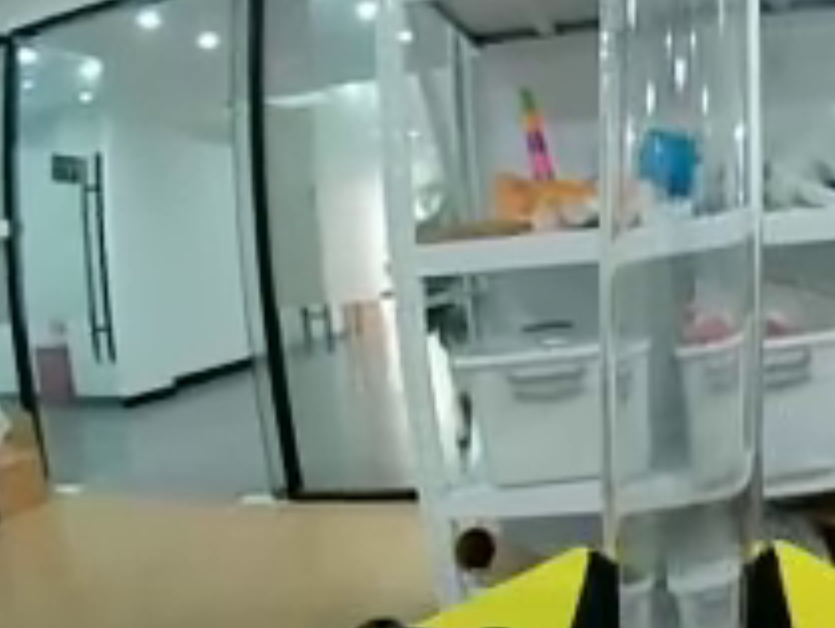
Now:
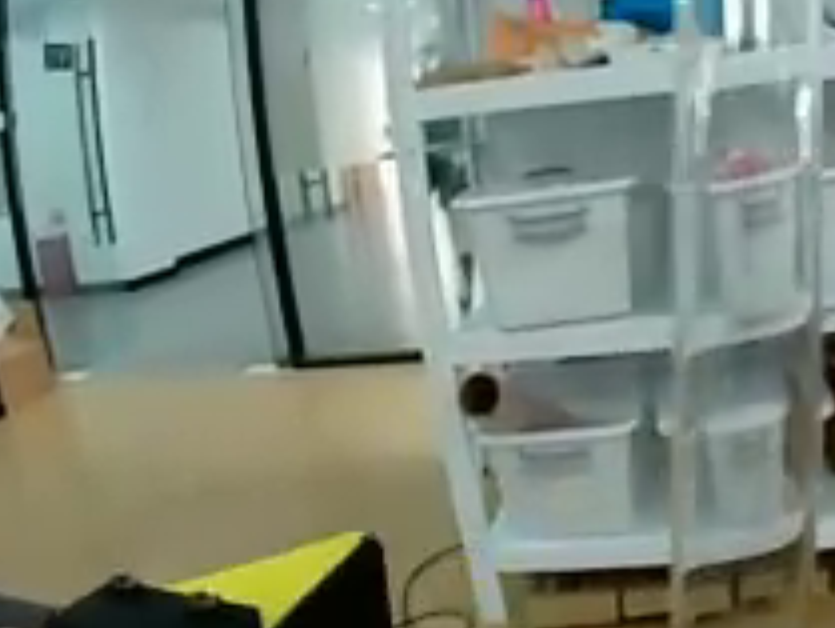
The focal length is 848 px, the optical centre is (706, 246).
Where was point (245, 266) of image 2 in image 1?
[243, 391]
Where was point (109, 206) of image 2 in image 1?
[110, 322]
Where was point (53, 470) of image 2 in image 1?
[44, 585]
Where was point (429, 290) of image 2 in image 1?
[426, 430]
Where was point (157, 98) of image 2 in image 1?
[162, 218]
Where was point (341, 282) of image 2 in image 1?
[339, 414]
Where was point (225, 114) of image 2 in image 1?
[229, 240]
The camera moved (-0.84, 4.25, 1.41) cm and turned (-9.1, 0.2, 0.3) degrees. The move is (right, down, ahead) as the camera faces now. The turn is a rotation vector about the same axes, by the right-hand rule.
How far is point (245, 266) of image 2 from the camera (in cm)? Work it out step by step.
Match in image 1: (243, 391)
Lens distortion: too large to triangulate
Depth ≈ 337.8 cm
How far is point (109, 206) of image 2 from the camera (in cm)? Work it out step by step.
Match in image 1: (110, 322)
Lens distortion: too large to triangulate
Depth ≈ 336.8 cm
